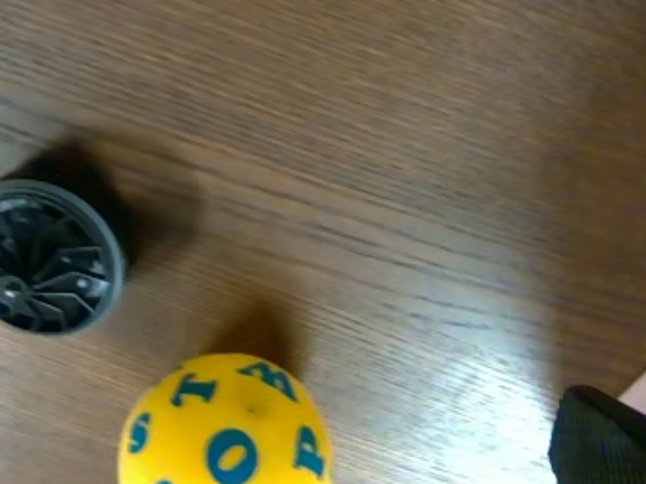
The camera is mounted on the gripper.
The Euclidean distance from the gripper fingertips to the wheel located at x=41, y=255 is 11 cm.
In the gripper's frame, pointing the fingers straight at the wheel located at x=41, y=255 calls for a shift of 6 cm left and 2 cm down.
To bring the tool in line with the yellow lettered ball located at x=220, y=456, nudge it left.
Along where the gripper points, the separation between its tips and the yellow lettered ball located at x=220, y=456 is 5 cm.
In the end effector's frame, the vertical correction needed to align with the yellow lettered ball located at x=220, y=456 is 6 cm down.
